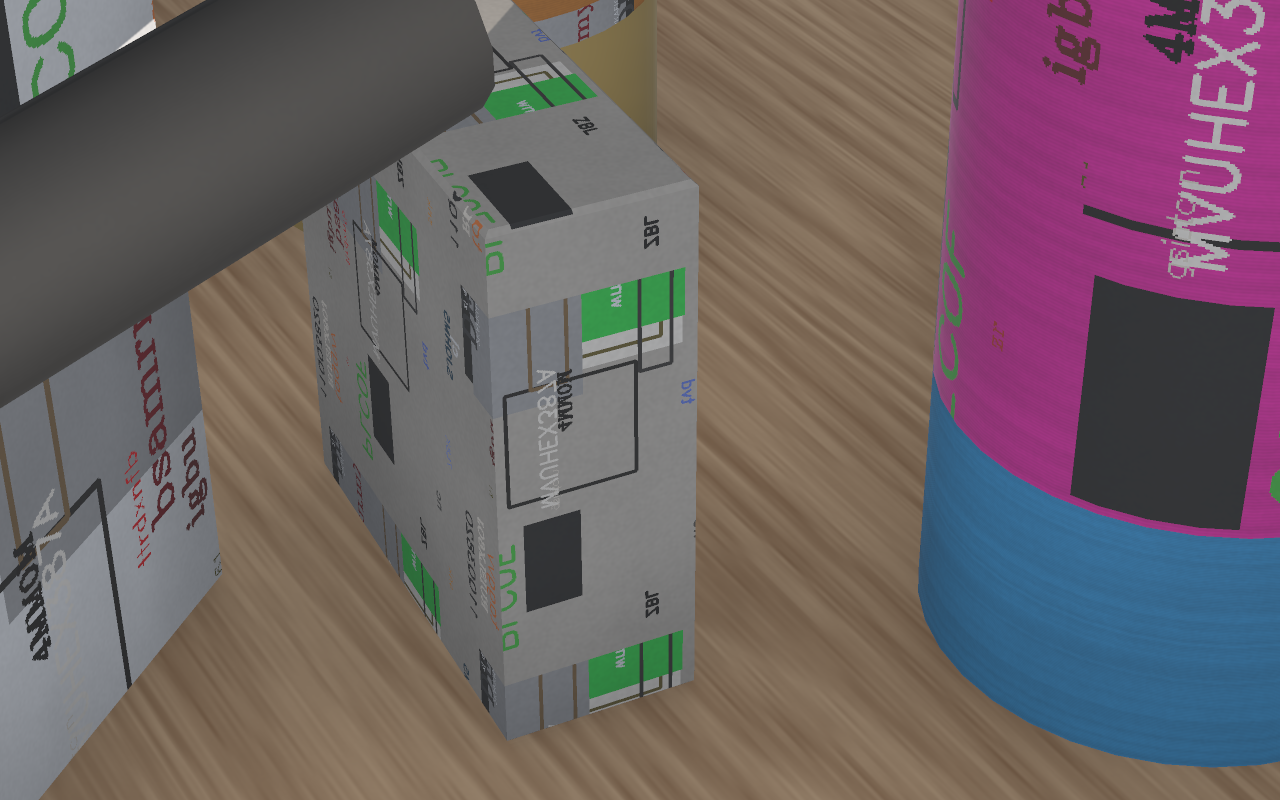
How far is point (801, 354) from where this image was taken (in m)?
0.446

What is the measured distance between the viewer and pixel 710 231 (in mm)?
480

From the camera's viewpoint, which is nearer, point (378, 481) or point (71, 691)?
point (71, 691)

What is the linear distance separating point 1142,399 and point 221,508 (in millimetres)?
153

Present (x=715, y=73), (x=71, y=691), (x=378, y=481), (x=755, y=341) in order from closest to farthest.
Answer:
(x=71, y=691) → (x=378, y=481) → (x=755, y=341) → (x=715, y=73)

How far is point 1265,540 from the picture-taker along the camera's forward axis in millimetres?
339

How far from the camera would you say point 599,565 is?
1.167 feet

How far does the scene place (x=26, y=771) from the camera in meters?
0.351

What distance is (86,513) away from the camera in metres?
0.353

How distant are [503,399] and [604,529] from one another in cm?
2.9

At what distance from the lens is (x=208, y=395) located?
17.20 inches

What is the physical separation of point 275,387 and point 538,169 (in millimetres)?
121

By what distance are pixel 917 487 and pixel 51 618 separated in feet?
0.459

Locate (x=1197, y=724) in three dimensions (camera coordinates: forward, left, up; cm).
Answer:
(35.7, -7.6, -4.4)

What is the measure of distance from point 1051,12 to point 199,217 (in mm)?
123

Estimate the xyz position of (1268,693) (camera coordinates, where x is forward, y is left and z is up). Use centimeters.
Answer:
(35.4, -8.5, -4.0)

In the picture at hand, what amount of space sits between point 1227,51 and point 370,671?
0.506 feet

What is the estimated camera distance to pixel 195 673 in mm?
379

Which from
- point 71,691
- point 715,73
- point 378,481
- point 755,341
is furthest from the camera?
point 715,73

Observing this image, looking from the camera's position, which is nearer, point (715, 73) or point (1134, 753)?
point (1134, 753)

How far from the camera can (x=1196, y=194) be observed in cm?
31.2

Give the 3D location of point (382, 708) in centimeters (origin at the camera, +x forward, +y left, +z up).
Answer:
(37.2, 3.7, -4.4)

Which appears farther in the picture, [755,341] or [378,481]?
[755,341]
